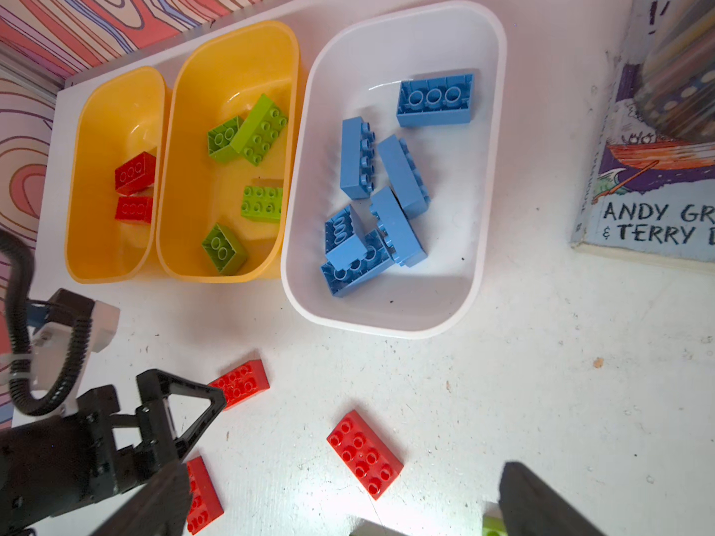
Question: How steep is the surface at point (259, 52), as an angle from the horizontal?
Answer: 85 deg

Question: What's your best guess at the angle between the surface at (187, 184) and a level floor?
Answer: 84 deg

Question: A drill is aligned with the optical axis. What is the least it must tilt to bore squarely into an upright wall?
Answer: 67 deg

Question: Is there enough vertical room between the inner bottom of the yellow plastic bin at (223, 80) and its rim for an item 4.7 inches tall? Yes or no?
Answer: No

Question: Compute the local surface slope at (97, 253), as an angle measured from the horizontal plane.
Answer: 86 deg

